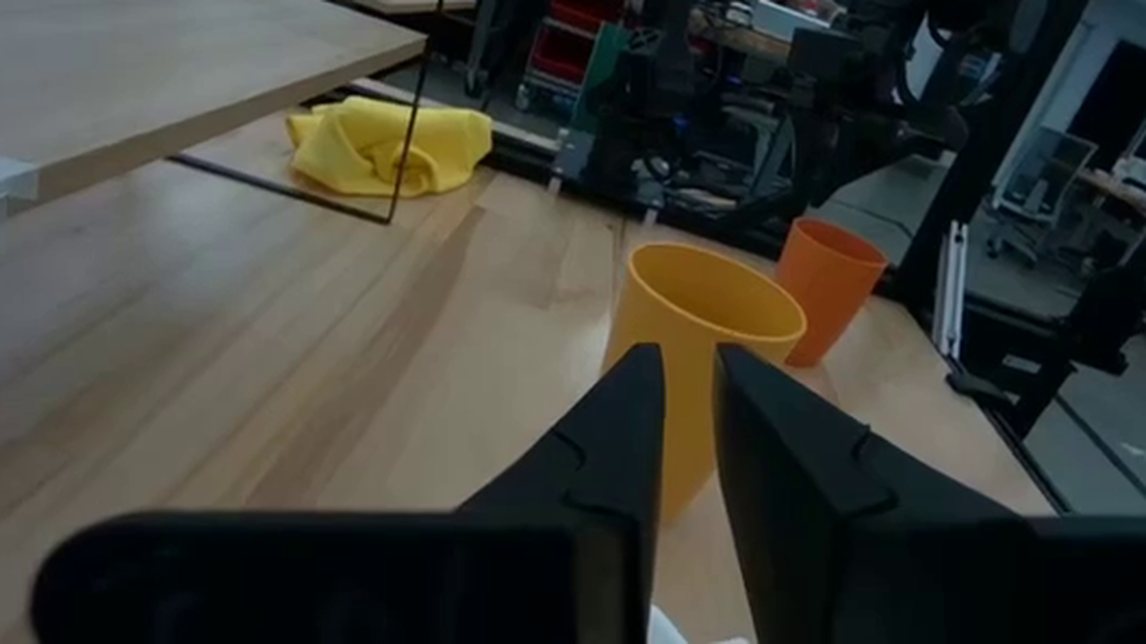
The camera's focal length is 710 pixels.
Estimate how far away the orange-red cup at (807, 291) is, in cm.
54.7
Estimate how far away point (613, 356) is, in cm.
33.0
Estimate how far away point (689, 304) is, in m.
0.363
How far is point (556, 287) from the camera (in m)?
0.556
